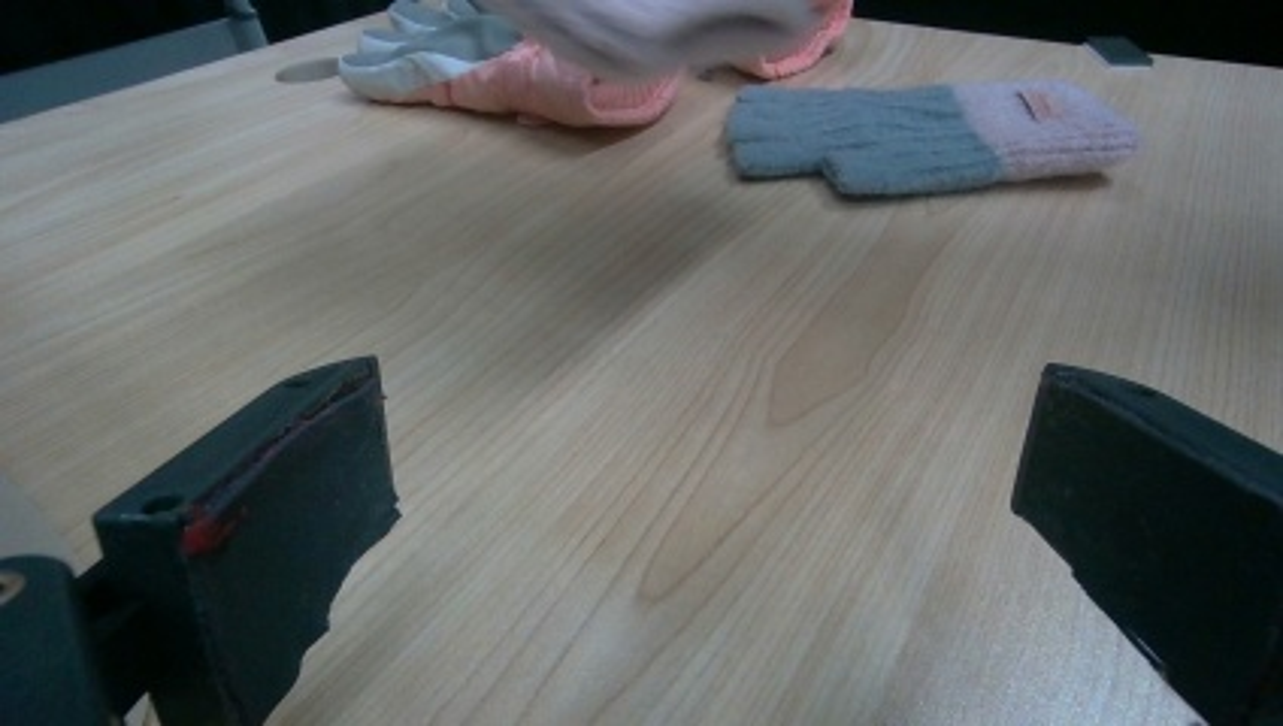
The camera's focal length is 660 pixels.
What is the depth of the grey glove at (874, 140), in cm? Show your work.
Physical size: about 15.9 cm
Edge pixels: (727, 145), (1136, 132)
Size in the image = sqrt((1136 - 727)^2 + (145 - 132)^2) = 409 px
Depth = focal length * physical size / size in the image = 660 * 15.9 / 409 = 25.7 cm
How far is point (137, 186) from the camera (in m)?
0.301
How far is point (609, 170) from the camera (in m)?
0.288
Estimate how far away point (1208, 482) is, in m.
0.062
